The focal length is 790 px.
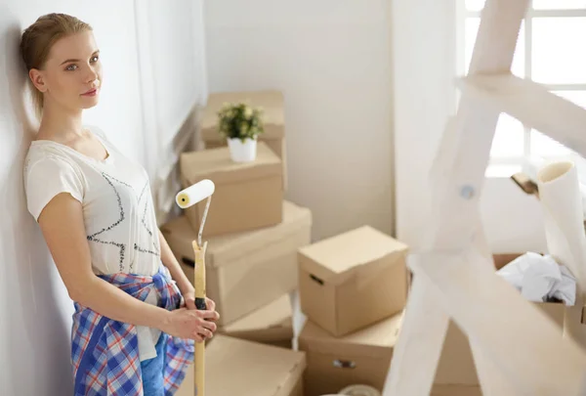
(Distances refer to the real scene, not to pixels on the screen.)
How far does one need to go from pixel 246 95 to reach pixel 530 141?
1201 millimetres

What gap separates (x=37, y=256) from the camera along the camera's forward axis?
5.78ft

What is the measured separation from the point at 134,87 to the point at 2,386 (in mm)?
1210

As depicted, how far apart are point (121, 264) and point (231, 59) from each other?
1.86 metres

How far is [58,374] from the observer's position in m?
1.87

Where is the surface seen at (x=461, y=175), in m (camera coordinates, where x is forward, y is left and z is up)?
(1.18, -0.25, 0.03)

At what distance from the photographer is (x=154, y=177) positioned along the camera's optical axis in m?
2.82

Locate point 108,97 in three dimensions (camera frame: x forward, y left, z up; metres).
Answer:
(2.27, 0.53, 0.29)

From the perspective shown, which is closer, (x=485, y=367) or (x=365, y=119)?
(x=485, y=367)

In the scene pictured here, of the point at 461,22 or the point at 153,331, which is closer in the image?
the point at 153,331

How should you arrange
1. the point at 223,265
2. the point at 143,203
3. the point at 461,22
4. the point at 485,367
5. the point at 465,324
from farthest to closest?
the point at 461,22
the point at 223,265
the point at 143,203
the point at 485,367
the point at 465,324

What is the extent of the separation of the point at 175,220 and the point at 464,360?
3.84ft

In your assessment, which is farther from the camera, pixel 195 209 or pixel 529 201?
pixel 529 201

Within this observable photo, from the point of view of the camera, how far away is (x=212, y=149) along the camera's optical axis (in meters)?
2.96

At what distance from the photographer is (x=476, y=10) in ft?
10.5

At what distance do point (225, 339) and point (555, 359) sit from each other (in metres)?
1.63

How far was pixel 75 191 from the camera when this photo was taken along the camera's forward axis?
5.36ft

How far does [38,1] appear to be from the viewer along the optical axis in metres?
1.78

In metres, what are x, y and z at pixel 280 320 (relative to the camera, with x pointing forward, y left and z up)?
(2.72, 0.04, -0.42)

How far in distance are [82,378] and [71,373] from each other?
0.22 m

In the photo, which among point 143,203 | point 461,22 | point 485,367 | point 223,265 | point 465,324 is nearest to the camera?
point 465,324

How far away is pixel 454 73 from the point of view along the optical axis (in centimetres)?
319

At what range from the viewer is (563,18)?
3141 millimetres
